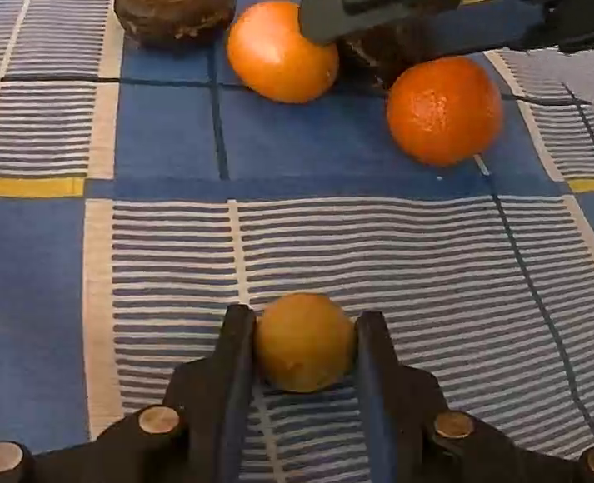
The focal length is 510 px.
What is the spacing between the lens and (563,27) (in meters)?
0.150

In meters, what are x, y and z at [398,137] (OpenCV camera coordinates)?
(0.034, -0.034, 0.167)

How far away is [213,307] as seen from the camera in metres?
0.129

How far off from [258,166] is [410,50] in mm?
71

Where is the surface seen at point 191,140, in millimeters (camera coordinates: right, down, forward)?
(-34, -32, 157)

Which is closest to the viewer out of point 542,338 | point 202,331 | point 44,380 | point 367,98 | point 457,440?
point 457,440

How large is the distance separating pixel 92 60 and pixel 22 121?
38 millimetres

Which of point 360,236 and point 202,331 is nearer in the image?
point 202,331

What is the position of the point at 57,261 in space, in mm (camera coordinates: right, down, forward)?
(-62, 6, 123)

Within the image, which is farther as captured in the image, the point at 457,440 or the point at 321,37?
the point at 321,37

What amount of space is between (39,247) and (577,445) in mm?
162

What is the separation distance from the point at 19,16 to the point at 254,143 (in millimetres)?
114

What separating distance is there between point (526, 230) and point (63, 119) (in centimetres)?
16.3

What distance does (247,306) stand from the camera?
0.119 meters

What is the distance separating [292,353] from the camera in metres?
0.110

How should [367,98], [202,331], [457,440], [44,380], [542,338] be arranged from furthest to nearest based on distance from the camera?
[367,98], [542,338], [202,331], [44,380], [457,440]

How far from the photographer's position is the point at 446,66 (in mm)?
159

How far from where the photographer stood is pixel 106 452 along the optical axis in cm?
7.0

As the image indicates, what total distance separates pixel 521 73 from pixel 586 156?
55mm

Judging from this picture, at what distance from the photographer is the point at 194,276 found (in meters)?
0.132

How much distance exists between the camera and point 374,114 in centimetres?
18.5

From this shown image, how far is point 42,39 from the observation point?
0.166 m

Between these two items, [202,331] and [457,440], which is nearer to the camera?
[457,440]
